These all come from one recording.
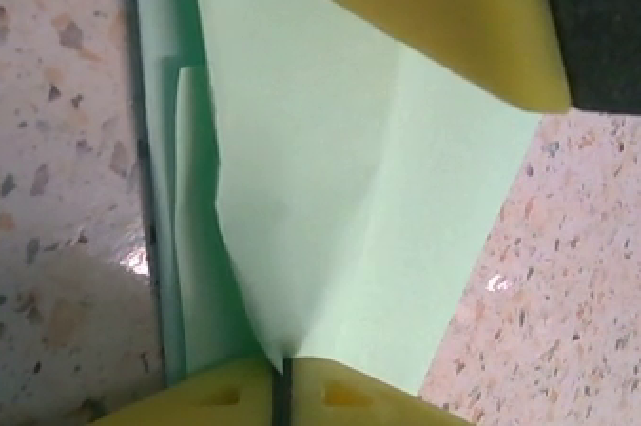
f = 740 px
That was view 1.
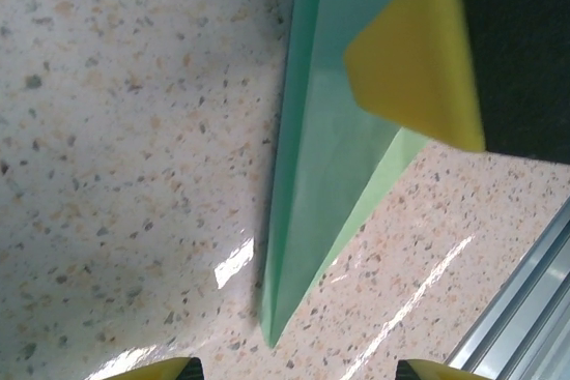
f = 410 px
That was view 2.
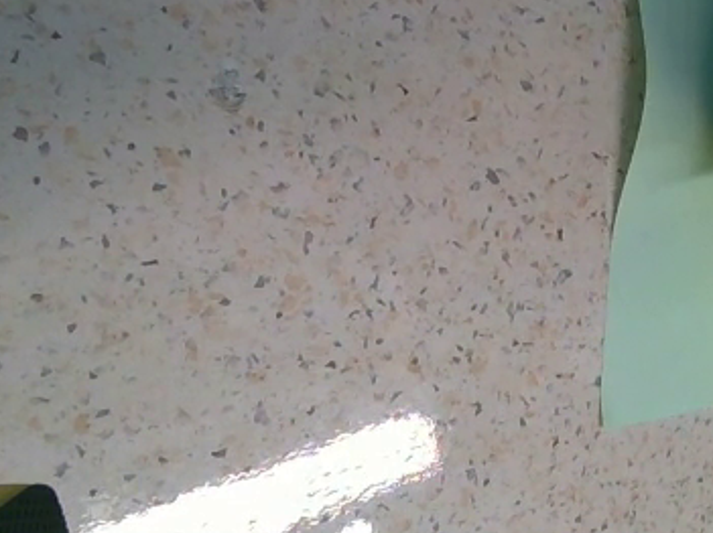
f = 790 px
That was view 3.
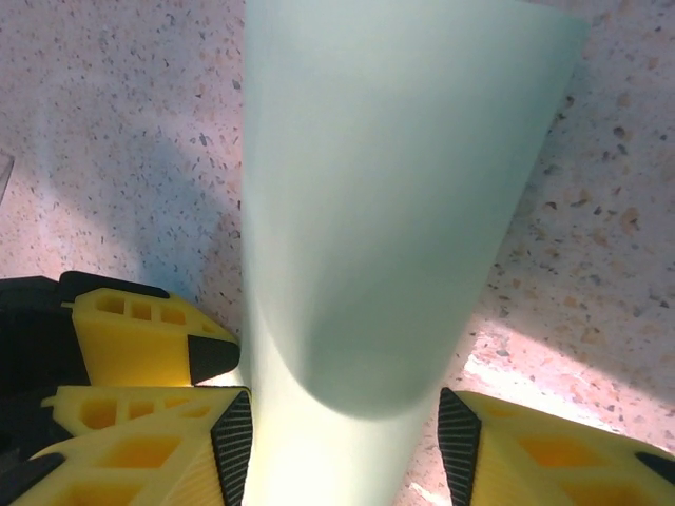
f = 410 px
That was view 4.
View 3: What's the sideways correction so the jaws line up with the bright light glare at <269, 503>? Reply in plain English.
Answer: It's 3.9 cm to the left.
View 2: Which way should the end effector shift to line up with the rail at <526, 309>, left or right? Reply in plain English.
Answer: The answer is right.
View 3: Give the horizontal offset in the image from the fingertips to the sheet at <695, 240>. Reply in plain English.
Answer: Just about 8.2 cm to the right.
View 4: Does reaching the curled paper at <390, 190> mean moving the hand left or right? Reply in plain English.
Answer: Right, as far as I can tell.
